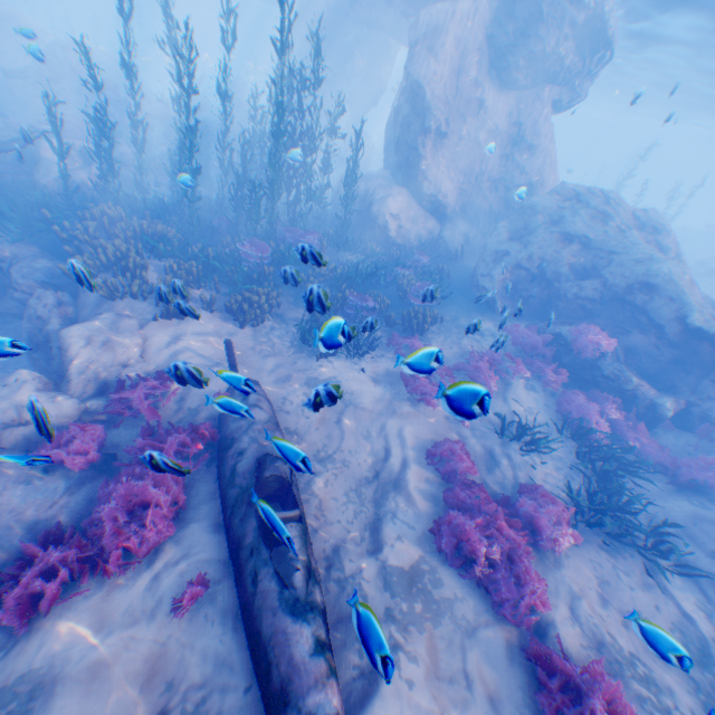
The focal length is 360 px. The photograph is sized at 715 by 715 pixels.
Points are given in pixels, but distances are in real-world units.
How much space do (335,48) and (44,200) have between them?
79.3 feet

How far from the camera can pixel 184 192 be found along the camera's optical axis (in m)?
12.0

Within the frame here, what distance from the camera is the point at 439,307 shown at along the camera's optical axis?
1380cm

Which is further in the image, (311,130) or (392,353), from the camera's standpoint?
(311,130)

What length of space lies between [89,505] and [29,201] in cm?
1263

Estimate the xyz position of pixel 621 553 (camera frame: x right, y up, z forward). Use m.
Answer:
(5.69, -4.22, 7.70)

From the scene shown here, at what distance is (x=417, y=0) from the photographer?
17.9m

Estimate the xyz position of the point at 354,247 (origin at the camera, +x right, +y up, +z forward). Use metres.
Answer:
(-0.12, 4.67, 15.17)

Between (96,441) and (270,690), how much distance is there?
5.26 metres

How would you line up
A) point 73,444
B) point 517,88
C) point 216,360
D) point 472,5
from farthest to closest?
point 517,88 → point 472,5 → point 216,360 → point 73,444

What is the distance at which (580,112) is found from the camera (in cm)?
6294

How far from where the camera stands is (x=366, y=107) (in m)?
31.1

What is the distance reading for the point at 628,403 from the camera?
11.2 m

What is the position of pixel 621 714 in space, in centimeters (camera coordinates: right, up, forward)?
(338, -456, 457)

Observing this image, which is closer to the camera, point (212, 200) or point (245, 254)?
point (245, 254)

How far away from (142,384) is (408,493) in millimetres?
6180

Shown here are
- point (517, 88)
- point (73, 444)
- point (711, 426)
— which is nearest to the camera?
point (73, 444)

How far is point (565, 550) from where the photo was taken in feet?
24.3

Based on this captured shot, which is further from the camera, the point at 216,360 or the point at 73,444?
the point at 216,360

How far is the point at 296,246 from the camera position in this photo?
5.70m

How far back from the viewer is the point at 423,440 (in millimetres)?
9109

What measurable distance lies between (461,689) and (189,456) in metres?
5.85

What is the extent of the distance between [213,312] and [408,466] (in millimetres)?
7208
